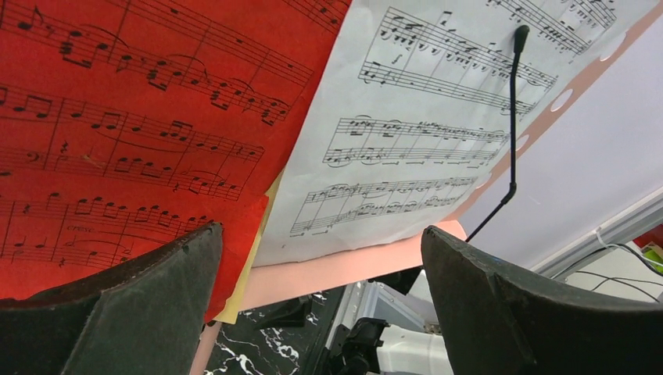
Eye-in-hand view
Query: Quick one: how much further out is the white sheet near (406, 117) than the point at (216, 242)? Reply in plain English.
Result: Relative to the point at (216, 242), the white sheet near (406, 117) is further back by 32 mm.
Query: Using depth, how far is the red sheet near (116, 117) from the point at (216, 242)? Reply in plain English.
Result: Taking depth into account, the red sheet near (116, 117) and the point at (216, 242) are 62 mm apart.
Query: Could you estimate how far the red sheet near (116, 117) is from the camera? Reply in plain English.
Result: From where the picture was taken, the red sheet near (116, 117) is about 103 mm away.
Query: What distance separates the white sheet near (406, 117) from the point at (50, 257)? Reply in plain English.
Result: distance from the white sheet near (406, 117) to the point at (50, 257) is roughly 165 mm
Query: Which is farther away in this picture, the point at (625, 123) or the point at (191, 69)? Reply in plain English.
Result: As for the point at (625, 123) and the point at (191, 69), the farther away is the point at (625, 123).
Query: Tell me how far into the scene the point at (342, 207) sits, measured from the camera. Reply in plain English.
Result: From the lens, the point at (342, 207) is about 195 mm away.
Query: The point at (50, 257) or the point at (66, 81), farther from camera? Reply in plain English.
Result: Between the point at (50, 257) and the point at (66, 81), the object deeper in the scene is the point at (50, 257).
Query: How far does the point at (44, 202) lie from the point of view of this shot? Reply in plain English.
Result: The photo places the point at (44, 202) at a depth of 112 mm.
